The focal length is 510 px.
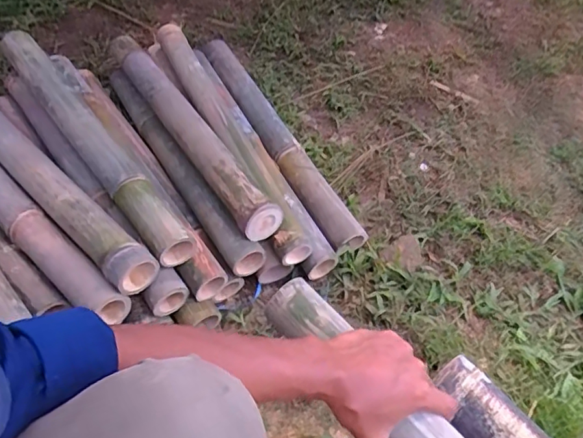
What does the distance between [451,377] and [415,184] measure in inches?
18.19

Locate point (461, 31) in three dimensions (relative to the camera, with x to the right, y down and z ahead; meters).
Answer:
(0.480, -0.529, 1.444)

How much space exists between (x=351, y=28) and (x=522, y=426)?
3.679 ft

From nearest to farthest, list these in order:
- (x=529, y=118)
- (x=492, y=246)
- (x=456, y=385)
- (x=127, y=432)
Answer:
(x=127, y=432)
(x=456, y=385)
(x=492, y=246)
(x=529, y=118)

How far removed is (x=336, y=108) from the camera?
1171 millimetres

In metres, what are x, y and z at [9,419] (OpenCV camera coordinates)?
(-0.149, 0.106, 0.271)

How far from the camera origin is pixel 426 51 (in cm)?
136.0

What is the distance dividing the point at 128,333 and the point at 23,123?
0.77m

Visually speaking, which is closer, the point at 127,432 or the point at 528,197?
the point at 127,432

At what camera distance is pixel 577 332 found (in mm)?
812

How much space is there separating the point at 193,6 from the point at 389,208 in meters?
0.86

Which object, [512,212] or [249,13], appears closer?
[512,212]

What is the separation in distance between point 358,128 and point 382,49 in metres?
0.35

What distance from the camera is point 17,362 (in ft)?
0.91

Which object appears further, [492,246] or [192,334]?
[492,246]

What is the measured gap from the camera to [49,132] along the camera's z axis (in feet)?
2.97

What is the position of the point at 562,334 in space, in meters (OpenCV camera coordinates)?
(0.431, 0.183, 0.813)

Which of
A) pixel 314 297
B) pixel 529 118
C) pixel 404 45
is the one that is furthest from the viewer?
pixel 404 45

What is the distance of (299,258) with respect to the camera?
0.83 metres

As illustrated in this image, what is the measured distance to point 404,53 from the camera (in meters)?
1.35

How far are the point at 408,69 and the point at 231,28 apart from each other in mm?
477

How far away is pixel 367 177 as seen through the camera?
1.03m

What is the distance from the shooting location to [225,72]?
1.13 metres
